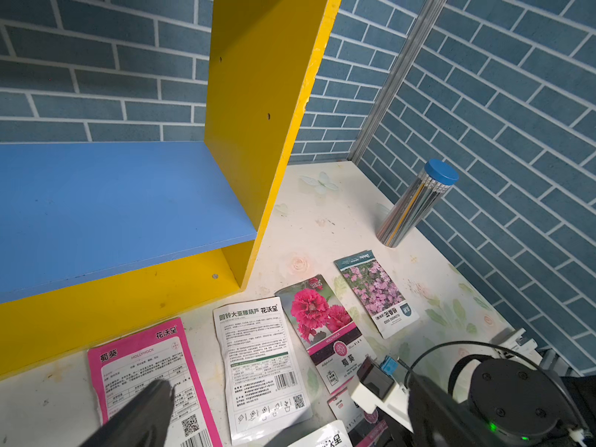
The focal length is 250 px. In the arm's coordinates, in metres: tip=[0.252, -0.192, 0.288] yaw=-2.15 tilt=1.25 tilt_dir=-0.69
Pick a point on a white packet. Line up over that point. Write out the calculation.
White packet: at (265, 393)
Where the gripper would land: below the picture
Error right in the picture ~ 0.059 m
Error up in the picture ~ 0.066 m
Picture right, in the arm's axes = (cos(yaw), sin(yaw)) = (cos(-2.15), sin(-2.15)) = (-0.547, -0.837)
Picture up, in the arm's axes = (-sin(yaw), cos(yaw)) = (0.837, -0.547)
Move = error right * picture right + error up * picture up = 0.059 * (-0.547, -0.837) + 0.066 * (0.837, -0.547) = (0.023, -0.085) m
Target = tip + move = (0.252, -0.192) + (0.023, -0.085) = (0.275, -0.277) m
Distance to move = sqrt(0.023**2 + (-0.085)**2) = 0.088 m
Lined up already (within 0.02 m)? 0.088 >= 0.02, so no
